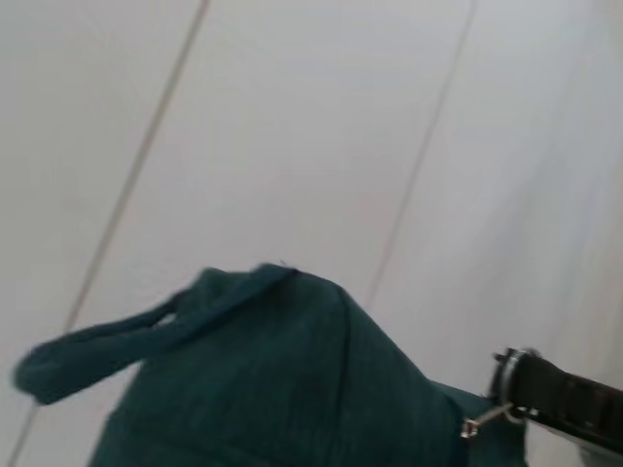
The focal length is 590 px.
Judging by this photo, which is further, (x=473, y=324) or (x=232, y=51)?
(x=473, y=324)

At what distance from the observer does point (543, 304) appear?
45.94 inches

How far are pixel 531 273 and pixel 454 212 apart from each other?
320 mm

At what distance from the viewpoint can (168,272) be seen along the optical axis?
1.767ft

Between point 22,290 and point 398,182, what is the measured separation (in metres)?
0.465

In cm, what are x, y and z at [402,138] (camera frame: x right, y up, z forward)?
(12.1, 12.2, 74.3)

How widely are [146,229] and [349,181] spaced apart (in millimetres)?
265

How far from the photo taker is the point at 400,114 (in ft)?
2.396

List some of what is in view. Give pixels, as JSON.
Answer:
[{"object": "bag", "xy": [264, 389]}]

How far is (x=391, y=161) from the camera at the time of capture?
73.7 cm

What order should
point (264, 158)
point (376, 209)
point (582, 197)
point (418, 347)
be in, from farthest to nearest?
1. point (582, 197)
2. point (418, 347)
3. point (376, 209)
4. point (264, 158)

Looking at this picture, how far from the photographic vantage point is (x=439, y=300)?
88.8 centimetres

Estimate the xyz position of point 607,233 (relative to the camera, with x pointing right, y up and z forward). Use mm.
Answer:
(680, 7, 1348)

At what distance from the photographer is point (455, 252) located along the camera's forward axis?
89.2 centimetres

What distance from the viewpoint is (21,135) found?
1.409ft

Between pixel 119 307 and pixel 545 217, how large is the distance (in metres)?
0.839

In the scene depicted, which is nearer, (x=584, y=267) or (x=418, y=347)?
(x=418, y=347)

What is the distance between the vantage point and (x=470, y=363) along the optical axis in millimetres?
998
